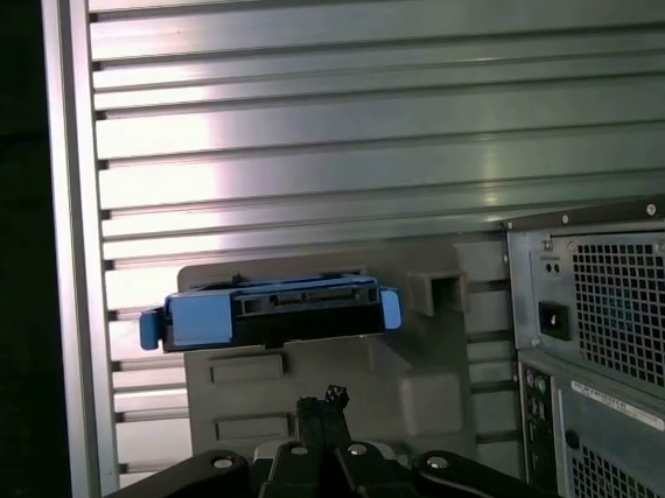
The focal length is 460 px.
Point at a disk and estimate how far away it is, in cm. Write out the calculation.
Position in the image: (268, 313)
Edge pixels: (139, 323), (399, 304)
Span in pixels = √((399 - 139)² + (323 - 304)²) = 261 px
True span ≈ 11.2 cm
Depth = focal length × true span / span in pixels = 460 × 11.2 / 261 = 19.7 cm
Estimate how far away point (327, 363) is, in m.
0.35
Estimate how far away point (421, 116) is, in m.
0.37
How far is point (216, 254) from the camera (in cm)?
36.3
